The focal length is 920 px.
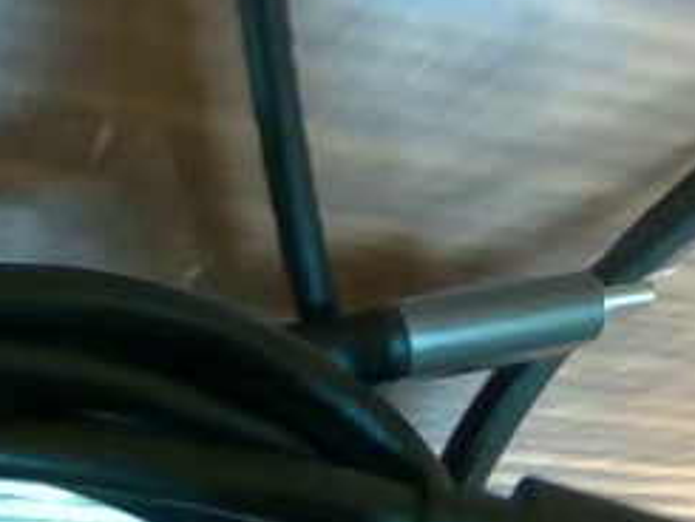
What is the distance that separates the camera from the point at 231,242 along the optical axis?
11.2cm

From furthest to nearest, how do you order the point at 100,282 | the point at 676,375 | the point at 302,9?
the point at 676,375
the point at 302,9
the point at 100,282

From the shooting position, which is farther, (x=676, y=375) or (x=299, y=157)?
(x=676, y=375)

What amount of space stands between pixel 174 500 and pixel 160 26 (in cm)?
5.3

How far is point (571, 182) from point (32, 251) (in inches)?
2.54

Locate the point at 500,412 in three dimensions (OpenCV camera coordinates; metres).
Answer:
(0.019, 0.019, 0.110)

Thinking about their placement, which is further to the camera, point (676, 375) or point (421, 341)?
point (676, 375)

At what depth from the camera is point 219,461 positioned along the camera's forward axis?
7.4 centimetres

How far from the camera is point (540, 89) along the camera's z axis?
0.363 feet

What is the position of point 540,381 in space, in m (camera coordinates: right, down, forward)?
(0.024, 0.015, 0.112)

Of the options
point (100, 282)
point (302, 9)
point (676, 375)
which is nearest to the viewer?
point (100, 282)

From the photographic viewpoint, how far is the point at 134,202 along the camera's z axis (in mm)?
109

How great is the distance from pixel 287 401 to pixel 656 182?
63 millimetres

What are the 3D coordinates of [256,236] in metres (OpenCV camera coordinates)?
(-0.010, -0.003, 0.112)

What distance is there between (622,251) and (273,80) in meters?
0.049

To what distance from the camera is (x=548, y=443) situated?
127 mm

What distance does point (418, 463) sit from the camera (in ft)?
0.259

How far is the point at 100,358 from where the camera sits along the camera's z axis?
0.077m

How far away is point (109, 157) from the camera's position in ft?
0.349

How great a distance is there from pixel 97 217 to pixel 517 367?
52mm

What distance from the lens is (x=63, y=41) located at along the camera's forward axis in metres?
0.102

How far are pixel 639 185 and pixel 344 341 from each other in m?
0.046
